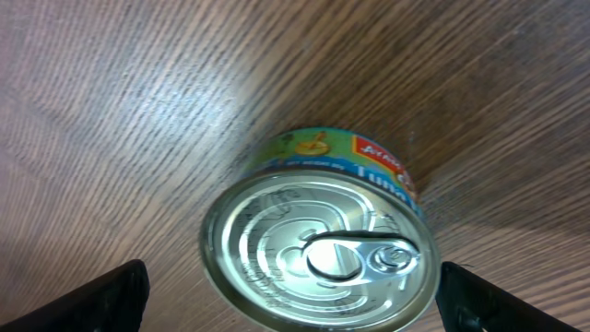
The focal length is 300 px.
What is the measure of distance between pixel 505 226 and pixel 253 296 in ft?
0.320

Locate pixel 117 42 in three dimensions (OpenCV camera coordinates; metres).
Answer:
(-0.063, -0.044, 0.107)

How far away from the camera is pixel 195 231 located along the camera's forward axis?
145 mm

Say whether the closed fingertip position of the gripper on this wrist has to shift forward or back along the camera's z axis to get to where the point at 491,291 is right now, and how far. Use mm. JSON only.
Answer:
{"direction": "back", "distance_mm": 24}

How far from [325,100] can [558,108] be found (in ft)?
0.230

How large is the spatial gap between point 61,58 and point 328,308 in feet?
0.454

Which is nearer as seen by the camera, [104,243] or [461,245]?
[461,245]

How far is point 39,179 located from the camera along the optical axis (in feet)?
0.492

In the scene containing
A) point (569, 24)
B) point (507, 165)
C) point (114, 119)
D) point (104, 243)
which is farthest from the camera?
point (104, 243)

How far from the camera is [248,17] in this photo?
0.094m

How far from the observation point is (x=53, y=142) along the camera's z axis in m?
0.136

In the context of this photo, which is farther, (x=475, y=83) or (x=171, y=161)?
(x=171, y=161)

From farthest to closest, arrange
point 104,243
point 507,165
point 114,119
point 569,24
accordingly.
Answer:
point 104,243 → point 114,119 → point 507,165 → point 569,24

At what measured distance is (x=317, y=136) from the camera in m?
0.100

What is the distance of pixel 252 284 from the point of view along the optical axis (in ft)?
0.351

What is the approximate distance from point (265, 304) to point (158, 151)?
0.076m

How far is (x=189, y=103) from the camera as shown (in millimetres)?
113

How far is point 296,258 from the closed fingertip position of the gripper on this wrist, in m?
0.005

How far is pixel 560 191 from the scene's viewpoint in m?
0.101

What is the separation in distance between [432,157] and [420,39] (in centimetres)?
4.0

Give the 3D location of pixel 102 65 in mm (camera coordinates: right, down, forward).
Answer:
(-72, -38, 112)

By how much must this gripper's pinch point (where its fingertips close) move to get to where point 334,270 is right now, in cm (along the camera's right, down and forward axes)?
(1.4, -0.1, 0.1)

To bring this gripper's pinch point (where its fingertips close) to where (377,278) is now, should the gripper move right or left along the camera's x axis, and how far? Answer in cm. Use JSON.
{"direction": "right", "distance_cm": 2.7}

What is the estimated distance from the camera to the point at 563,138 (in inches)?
3.66

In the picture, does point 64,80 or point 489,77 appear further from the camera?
point 64,80

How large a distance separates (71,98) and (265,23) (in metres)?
0.089

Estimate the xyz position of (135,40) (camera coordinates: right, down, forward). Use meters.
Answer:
(-0.055, -0.044, 0.105)
